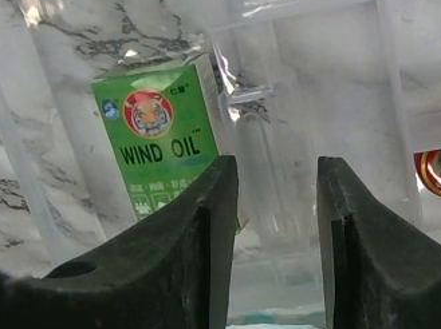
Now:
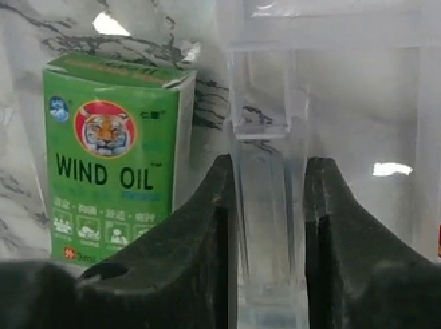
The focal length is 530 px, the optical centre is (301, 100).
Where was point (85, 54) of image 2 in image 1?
[111, 54]
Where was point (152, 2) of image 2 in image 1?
[160, 4]
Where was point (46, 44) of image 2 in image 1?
[78, 50]
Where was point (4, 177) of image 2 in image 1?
[53, 169]
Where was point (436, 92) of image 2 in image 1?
[407, 53]
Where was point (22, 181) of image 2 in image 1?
[67, 171]
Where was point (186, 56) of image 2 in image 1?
[193, 46]
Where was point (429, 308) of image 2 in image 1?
on the gripper
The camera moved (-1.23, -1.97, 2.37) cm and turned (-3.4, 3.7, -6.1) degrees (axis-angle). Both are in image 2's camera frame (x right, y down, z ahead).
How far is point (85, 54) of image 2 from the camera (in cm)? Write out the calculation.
Match in image 1: (111, 54)
Lens distortion: small
Corrected for the turn = (111, 54) rotated by (3.4, -3.7, 6.1) degrees = (78, -2)
Parallax in y = -2 - 54 = -56 px
Pixels from centre = -2 - 100 = -102 px
Depth = (focal length * move down - pixels from centre * move ahead) / parallax = (530 * (-1.97) - (-102) * 2.37) / (-56) = (-1044.1 - (-241.74)) / (-56) = -802.36 / (-56) = 14.3 cm
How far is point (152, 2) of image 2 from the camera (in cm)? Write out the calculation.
Match in image 1: (160, 4)
Lens distortion: small
Corrected for the turn = (160, 4) rotated by (3.4, -3.7, 6.1) degrees = (134, -48)
Parallax in y = -48 - 2 = -50 px
Pixels from centre = -48 - 100 = -148 px
Depth = (focal length * move down - pixels from centre * move ahead) / parallax = (530 * (-1.97) - (-148) * 2.37) / (-50) = (-1044.1 - (-350.76)) / (-50) = -693.34 / (-50) = 13.9 cm
